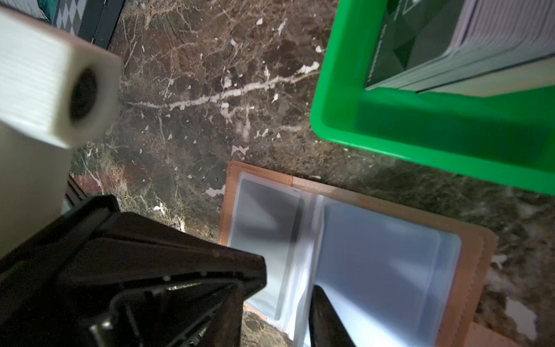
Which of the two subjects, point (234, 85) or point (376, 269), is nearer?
point (376, 269)

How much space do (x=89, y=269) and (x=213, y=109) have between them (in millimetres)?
148

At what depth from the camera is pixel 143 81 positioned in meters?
0.263

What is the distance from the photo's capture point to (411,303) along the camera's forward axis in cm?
10.0

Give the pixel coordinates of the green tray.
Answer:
(427, 132)

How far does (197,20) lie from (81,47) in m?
0.184

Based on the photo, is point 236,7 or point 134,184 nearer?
point 236,7

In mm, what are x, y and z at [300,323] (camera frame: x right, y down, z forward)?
(15, 92, 131)

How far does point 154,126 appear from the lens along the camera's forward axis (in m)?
0.248

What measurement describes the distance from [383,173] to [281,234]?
0.073m

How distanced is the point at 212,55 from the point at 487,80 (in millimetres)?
193

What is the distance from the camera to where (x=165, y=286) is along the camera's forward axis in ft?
0.273

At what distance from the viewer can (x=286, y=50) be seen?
0.494ft

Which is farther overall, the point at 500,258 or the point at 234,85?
the point at 234,85

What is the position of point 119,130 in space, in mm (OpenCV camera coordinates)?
(-236, -60, 303)

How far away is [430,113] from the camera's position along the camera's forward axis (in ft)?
0.342

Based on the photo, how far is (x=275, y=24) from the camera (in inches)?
6.14

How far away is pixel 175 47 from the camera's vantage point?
0.738 feet
